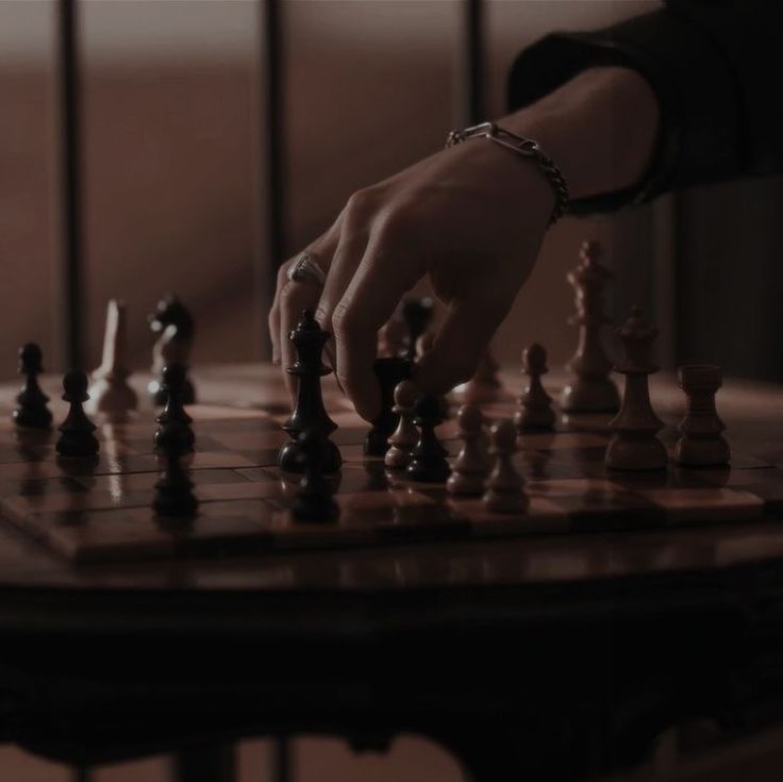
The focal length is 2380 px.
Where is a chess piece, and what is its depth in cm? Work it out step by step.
Pixel: (590, 342)
Edges: (588, 242), (590, 412)
Size in the image = sqrt((590 - 588)^2 + (412 - 242)^2) = 170 px
True size: about 9.6 cm
Distance from the camera = focal length * true size / size in the image = 2380 * 9.6 / 170 = 134.4 cm
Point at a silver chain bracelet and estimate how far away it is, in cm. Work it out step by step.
Pixel: (525, 152)
Edges: (475, 125), (568, 196)
Size in the image = sqrt((568 - 475)^2 + (196 - 125)^2) = 117 px
True size: about 6.0 cm
Distance from the camera = focal length * true size / size in the image = 2380 * 6.0 / 117 = 122.1 cm
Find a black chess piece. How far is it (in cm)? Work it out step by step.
Pixel: (307, 399)
Edges: (301, 471), (307, 310)
Size in the image = sqrt((307 - 301)^2 + (471 - 310)^2) = 161 px
True size: about 7.6 cm
Distance from the camera = focal length * true size / size in the image = 2380 * 7.6 / 161 = 112.3 cm
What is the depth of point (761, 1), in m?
1.345
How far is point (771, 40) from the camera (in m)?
1.340
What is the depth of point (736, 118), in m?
1.350
